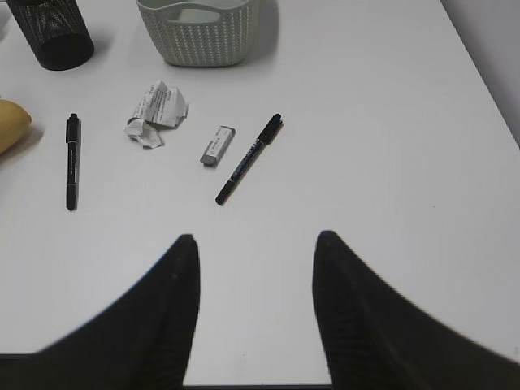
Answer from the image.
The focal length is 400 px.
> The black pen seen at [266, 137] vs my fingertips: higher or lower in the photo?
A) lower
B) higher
B)
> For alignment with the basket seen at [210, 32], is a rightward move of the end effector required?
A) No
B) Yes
A)
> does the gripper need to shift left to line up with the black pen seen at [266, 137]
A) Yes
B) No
B)
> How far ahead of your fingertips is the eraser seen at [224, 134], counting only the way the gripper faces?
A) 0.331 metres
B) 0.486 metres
A)
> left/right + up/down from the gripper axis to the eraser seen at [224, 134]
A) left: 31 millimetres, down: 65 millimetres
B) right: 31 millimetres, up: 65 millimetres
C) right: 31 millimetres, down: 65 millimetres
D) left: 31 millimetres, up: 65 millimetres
A)
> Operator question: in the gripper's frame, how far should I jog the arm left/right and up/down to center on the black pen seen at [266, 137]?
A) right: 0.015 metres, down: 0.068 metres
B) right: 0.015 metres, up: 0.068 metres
A)
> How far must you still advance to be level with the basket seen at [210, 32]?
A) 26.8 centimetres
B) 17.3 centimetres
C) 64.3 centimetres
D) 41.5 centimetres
D)
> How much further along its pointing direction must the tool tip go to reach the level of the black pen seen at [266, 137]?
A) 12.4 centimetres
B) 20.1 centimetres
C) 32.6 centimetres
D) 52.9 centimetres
C)
